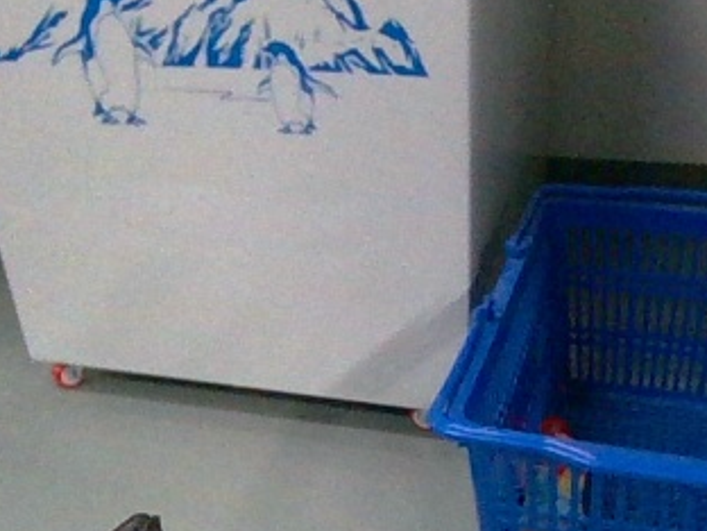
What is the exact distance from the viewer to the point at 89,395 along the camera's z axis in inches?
42.23

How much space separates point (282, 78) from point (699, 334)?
49.9 centimetres

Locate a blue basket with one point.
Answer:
(690, 432)

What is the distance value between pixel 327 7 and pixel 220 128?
15.9 centimetres

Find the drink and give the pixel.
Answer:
[556,432]

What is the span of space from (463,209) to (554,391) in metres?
0.227

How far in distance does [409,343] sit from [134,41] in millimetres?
379

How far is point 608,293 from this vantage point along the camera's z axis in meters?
0.934

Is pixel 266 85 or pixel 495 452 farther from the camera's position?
pixel 266 85

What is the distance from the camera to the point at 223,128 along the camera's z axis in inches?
34.01

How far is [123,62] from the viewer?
2.832 ft

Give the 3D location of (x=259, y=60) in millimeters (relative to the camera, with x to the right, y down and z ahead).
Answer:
(-80, -177, 820)

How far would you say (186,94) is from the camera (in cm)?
85.9

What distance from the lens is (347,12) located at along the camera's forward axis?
773 millimetres

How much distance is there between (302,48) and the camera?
0.801 meters

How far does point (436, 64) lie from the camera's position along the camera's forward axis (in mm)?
773

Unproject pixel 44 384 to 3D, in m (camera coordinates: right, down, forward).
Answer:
(-0.361, 0.142, 1.097)
